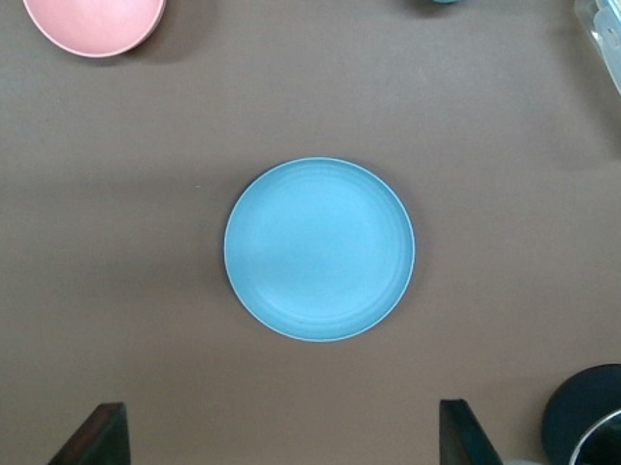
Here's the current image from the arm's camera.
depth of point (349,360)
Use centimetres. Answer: About 60.0 centimetres.
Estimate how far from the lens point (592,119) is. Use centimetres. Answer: About 52.9 centimetres.
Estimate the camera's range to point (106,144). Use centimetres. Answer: About 55.9 centimetres.
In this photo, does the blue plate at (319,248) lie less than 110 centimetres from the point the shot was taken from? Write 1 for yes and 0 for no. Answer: 1
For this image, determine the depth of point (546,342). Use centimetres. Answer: About 58.5 centimetres.
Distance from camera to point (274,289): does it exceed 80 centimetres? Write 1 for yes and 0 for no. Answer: 0
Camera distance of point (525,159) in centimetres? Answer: About 54.2 centimetres.
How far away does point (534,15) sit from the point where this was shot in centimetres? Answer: About 51.1 centimetres.
